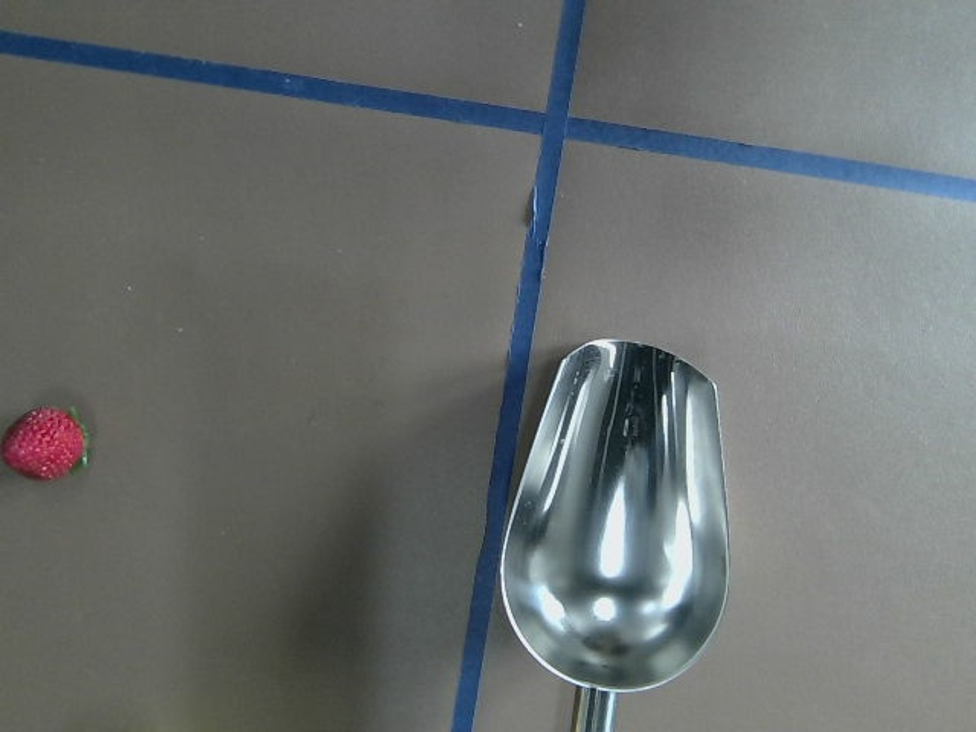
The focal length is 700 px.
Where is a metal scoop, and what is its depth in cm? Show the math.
Location: (618, 517)
Opposite edges: (504, 536), (728, 536)
Span in pixels = 728 − 504 = 224 px
Real span ≈ 10.1 cm
Depth = focal length × real span / span in pixels = 700 × 10.1 / 224 = 31.6 cm
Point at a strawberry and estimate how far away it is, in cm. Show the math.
Location: (43, 443)
Opposite edges: (44, 406), (44, 481)
Span in pixels = 481 − 406 = 75 px
Real span ≈ 3.3 cm
Depth = focal length × real span / span in pixels = 700 × 3.3 / 75 = 30.8 cm
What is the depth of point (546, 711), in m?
0.34
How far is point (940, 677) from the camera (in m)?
0.34
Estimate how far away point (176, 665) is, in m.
0.34
